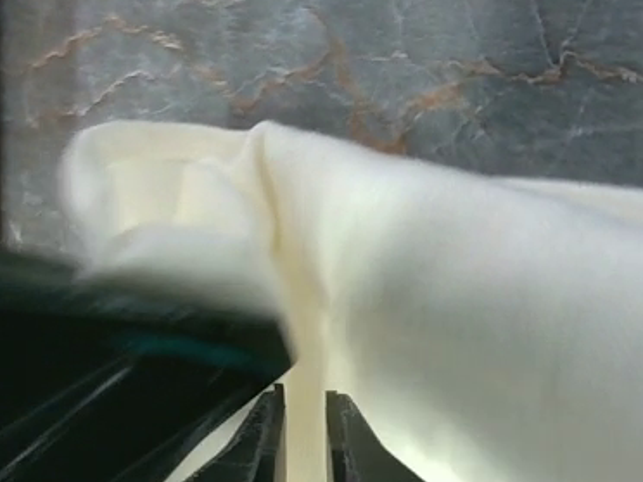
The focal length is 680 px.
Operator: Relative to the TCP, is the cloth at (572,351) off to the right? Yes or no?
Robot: yes
